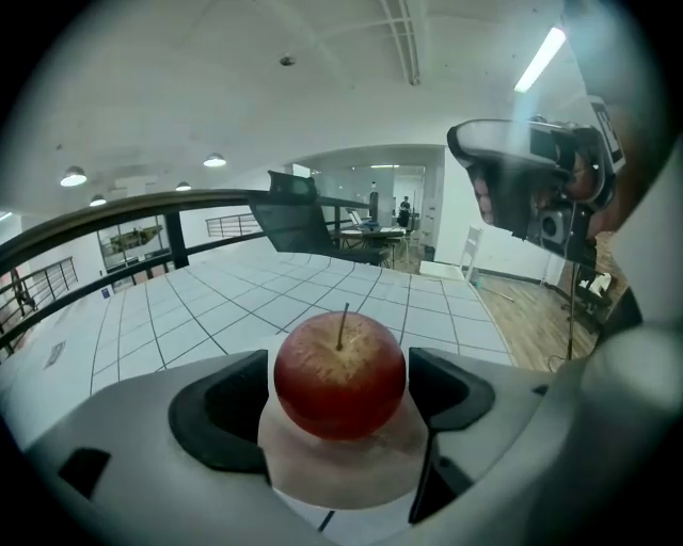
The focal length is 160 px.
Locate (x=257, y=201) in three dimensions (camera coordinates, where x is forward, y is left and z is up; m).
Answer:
(0.644, 0.370, 0.314)

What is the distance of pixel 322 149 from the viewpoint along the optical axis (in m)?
2.631

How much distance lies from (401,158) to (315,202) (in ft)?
11.673

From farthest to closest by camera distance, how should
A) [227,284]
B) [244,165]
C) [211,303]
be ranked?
[244,165]
[227,284]
[211,303]

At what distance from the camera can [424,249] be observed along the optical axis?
295.1 cm

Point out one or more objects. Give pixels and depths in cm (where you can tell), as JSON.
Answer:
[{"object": "plate", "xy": [342, 474]}, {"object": "apple", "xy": [342, 371], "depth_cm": 7.1}]

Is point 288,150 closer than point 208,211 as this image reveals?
Yes

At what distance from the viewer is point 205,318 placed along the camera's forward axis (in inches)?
7.92

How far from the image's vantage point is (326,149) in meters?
2.612

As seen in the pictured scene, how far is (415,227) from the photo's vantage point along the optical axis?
4.056 metres

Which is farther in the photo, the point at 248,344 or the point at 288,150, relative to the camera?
the point at 288,150

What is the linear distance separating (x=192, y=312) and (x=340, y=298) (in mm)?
255

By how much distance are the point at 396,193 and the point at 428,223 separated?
117.6cm

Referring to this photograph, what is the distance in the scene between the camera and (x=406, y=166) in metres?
3.457

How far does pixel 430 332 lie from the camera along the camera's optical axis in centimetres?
18.9

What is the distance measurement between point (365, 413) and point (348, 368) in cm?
2.6

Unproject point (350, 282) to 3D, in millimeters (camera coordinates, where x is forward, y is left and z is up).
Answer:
(326, -20, -22)

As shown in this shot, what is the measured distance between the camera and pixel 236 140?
10.175 ft
